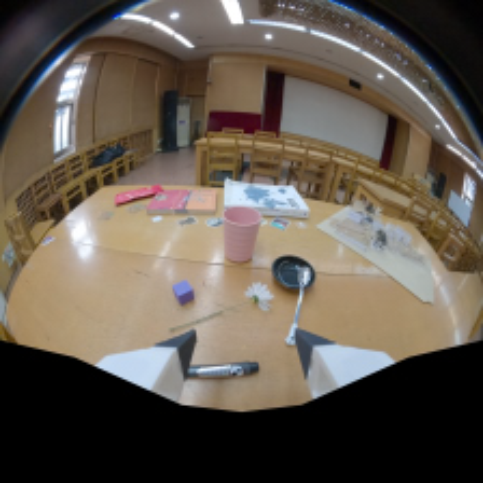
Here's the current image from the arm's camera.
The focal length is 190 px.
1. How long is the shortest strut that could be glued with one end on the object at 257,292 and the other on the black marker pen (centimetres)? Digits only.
11
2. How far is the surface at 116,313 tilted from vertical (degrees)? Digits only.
90
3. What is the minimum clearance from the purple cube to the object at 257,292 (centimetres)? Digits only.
10
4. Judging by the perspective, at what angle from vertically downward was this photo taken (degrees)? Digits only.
53
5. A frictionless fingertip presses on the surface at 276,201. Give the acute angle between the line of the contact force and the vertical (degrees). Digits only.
3
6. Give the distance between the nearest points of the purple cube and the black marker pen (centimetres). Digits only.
12
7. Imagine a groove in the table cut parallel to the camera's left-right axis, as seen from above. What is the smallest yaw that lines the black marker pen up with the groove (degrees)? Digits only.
7
